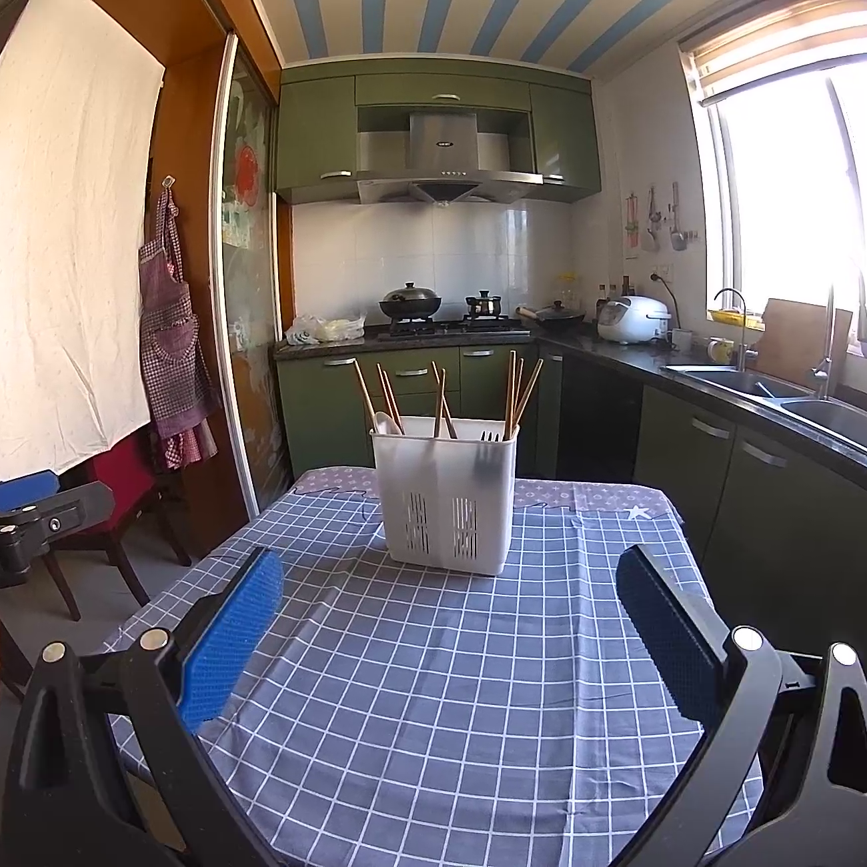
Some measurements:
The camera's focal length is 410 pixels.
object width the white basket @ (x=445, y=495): 14 cm
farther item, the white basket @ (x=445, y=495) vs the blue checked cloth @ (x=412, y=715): The white basket
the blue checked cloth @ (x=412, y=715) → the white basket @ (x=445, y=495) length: 21 cm
